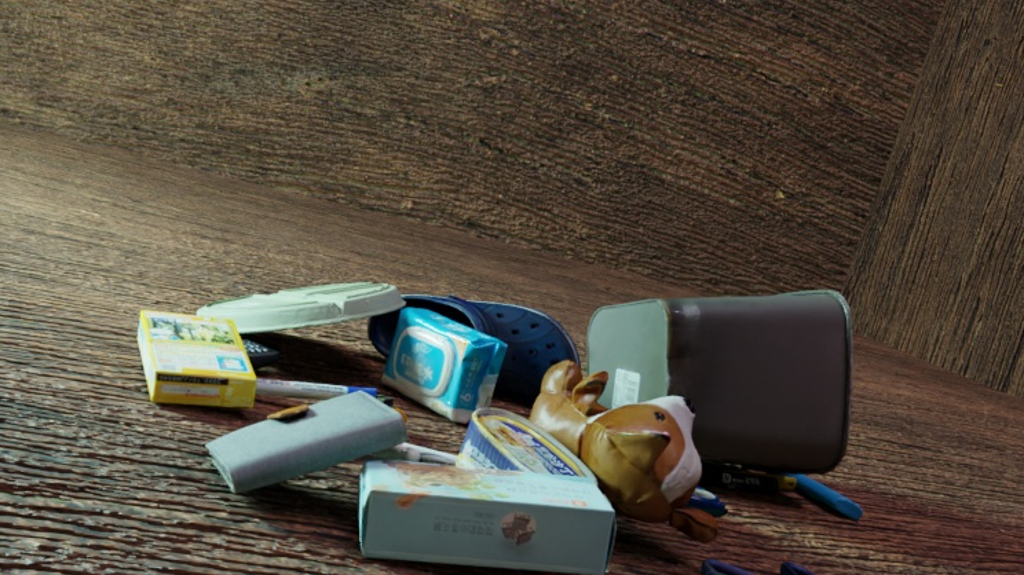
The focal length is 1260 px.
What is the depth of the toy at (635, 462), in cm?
106.8
